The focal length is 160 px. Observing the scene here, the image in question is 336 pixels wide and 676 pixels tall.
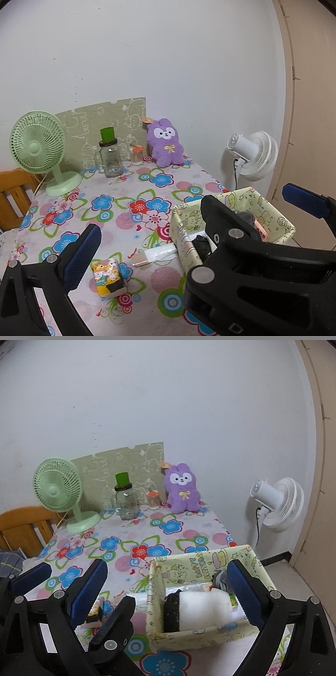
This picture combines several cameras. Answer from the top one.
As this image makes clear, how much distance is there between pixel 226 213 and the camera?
3.27 inches

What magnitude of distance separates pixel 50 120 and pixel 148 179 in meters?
0.397

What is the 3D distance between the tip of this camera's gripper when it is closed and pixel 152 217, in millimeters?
283

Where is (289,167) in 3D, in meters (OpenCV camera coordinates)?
(0.958, -0.027, 0.988)

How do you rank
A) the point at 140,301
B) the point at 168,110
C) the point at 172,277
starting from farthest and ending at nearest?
1. the point at 168,110
2. the point at 172,277
3. the point at 140,301

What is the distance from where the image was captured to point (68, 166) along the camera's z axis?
641 millimetres

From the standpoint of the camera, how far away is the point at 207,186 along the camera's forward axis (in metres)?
0.520

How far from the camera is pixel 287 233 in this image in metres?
0.199

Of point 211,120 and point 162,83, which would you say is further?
point 211,120

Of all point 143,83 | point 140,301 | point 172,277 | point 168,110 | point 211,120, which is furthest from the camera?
point 211,120

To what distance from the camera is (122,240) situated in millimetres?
329

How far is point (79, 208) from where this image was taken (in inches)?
16.84

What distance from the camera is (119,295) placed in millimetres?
207

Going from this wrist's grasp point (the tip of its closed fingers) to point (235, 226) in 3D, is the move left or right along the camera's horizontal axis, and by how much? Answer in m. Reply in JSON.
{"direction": "right", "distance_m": 0.039}

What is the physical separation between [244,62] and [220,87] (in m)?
0.275

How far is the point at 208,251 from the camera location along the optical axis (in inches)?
9.58

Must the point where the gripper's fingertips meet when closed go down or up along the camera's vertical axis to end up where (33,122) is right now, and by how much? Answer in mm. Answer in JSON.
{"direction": "up", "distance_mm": 195}

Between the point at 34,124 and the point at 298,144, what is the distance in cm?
146.1

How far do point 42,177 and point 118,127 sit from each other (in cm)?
45.1

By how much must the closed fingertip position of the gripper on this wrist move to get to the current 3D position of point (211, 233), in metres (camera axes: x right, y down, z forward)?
(0.029, -0.008, -0.043)

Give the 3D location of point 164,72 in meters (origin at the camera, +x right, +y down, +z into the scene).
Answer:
(-0.014, -0.436, 0.629)

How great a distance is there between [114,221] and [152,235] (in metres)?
0.114

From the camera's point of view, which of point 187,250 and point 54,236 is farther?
point 54,236

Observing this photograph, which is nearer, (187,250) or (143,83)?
(187,250)

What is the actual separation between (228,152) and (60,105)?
37.13 inches

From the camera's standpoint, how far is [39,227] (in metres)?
0.343

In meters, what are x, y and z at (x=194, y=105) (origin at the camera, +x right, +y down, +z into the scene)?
(0.133, -0.315, 0.747)
